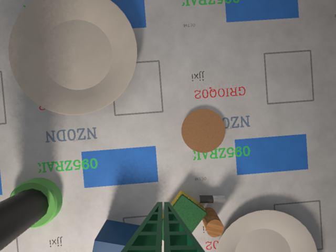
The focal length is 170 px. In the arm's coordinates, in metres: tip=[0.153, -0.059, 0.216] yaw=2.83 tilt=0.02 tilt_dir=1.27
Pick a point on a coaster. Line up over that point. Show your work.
Coaster: pixel (203, 130)
Where the gripper would land: (163, 153)
Error right in the picture ~ 0.079 m
Error up in the picture ~ 0.046 m
Picture right, in the arm's axes = (cos(yaw), sin(yaw)) = (cos(2.83), sin(2.83)) = (-0.952, 0.307)
Picture up, in the arm's axes = (-sin(yaw), cos(yaw)) = (-0.307, -0.952)
Move = error right * picture right + error up * picture up = 0.079 * (-0.952, 0.307) + 0.046 * (-0.307, -0.952) = (-0.089, -0.020) m
Goal = tip + move = (0.153, -0.059) + (-0.089, -0.020) = (0.064, -0.079) m
Distance to move = sqrt((-0.089)**2 + (-0.020)**2) = 0.091 m
Lined up already (within 0.02 m)? 0.091 >= 0.02, so no
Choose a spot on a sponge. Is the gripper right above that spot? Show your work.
Sponge: pixel (187, 211)
Where the gripper would land: (163, 153)
Error right in the picture ~ 0.046 m
Error up in the picture ~ -0.104 m
Picture right, in the arm's axes = (cos(yaw), sin(yaw)) = (cos(2.83), sin(2.83)) = (-0.952, 0.307)
Picture up, in the arm's axes = (-sin(yaw), cos(yaw)) = (-0.307, -0.952)
Move = error right * picture right + error up * picture up = 0.046 * (-0.952, 0.307) + (-0.104) * (-0.307, -0.952) = (-0.012, 0.113) m
Goal = tip + move = (0.153, -0.059) + (-0.012, 0.113) = (0.141, 0.054) m
Distance to move = sqrt((-0.012)**2 + 0.113**2) = 0.114 m
Lined up (within 0.02 m)? 0.114 >= 0.02, so no
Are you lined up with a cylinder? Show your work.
Cylinder: pixel (212, 223)
Where the gripper would land: (163, 153)
Error right in the picture ~ 0.087 m
Error up in the picture ~ -0.115 m
Picture right, in the arm's axes = (cos(yaw), sin(yaw)) = (cos(2.83), sin(2.83)) = (-0.952, 0.307)
Picture up, in the arm's axes = (-sin(yaw), cos(yaw)) = (-0.307, -0.952)
Move = error right * picture right + error up * picture up = 0.087 * (-0.952, 0.307) + (-0.115) * (-0.307, -0.952) = (-0.048, 0.136) m
Goal = tip + move = (0.153, -0.059) + (-0.048, 0.136) = (0.105, 0.077) m
Distance to move = sqrt((-0.048)**2 + 0.136**2) = 0.144 m
Lined up (within 0.02 m)? 0.144 >= 0.02, so no
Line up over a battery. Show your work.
Battery: pixel (211, 199)
Where the gripper would land: (163, 153)
Error right in the picture ~ 0.094 m
Error up in the picture ~ -0.086 m
Picture right, in the arm's axes = (cos(yaw), sin(yaw)) = (cos(2.83), sin(2.83)) = (-0.952, 0.307)
Picture up, in the arm's axes = (-sin(yaw), cos(yaw)) = (-0.307, -0.952)
Move = error right * picture right + error up * picture up = 0.094 * (-0.952, 0.307) + (-0.086) * (-0.307, -0.952) = (-0.063, 0.111) m
Goal = tip + move = (0.153, -0.059) + (-0.063, 0.111) = (0.090, 0.052) m
Distance to move = sqrt((-0.063)**2 + 0.111**2) = 0.128 m
Lined up already (within 0.02 m)? 0.128 >= 0.02, so no
